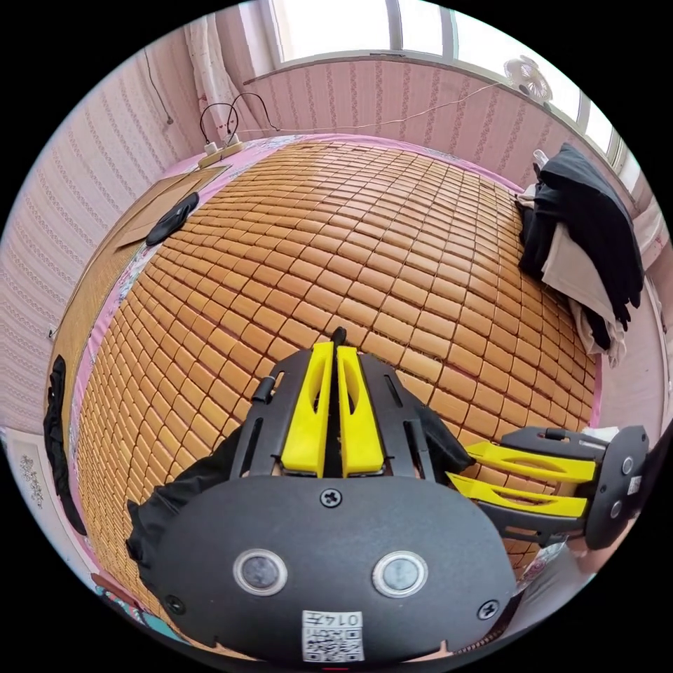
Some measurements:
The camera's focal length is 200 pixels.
farthest of the surface at (371,228) and the surface at (407,338) - The surface at (371,228).
farthest of the surface at (332,240) and the surface at (446,310) - The surface at (332,240).
farthest of the surface at (374,320) and the surface at (437,233) - The surface at (437,233).
the surface at (282,432) depth - 0.068 metres.
3D dist the surface at (407,338) to the surface at (282,432) - 0.150 metres.
